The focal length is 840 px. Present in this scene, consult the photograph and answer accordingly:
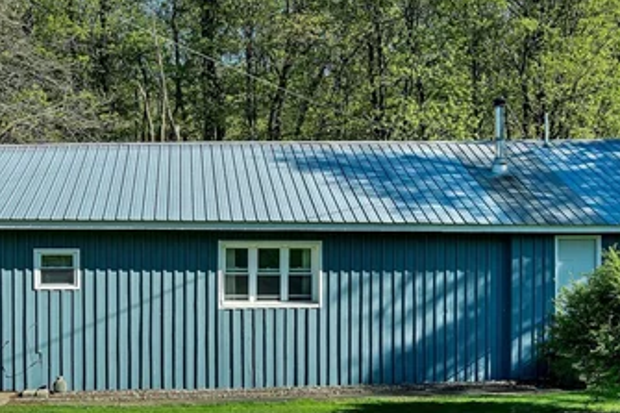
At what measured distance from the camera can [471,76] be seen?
2855 centimetres

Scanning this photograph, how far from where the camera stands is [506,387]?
503 inches

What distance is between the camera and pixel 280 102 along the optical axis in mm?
29270

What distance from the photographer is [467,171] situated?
50.8 ft

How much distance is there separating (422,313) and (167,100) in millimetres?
17687

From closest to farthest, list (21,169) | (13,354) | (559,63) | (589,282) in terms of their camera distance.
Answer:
(589,282), (13,354), (21,169), (559,63)

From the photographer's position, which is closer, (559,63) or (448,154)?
(448,154)

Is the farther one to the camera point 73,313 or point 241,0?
point 241,0

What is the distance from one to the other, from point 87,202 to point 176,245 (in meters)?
1.66

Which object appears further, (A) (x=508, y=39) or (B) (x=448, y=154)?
(A) (x=508, y=39)

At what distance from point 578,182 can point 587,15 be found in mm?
14078

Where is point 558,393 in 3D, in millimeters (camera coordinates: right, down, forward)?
(3573, 2708, 12212)

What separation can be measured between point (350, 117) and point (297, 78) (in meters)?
2.35

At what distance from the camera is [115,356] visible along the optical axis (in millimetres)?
12842

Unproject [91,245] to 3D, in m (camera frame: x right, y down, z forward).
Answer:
(-3.41, 0.61, 12.93)

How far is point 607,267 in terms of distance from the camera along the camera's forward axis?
9.54 meters

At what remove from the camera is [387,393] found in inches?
488

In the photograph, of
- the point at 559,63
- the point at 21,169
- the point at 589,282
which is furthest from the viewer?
the point at 559,63

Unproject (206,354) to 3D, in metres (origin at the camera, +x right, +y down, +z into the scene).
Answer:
(-1.62, 2.31, 12.95)

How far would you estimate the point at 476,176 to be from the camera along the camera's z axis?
1520 cm

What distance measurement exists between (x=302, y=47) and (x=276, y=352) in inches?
680

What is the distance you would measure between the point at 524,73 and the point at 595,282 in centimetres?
1890

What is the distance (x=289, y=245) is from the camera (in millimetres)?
13308
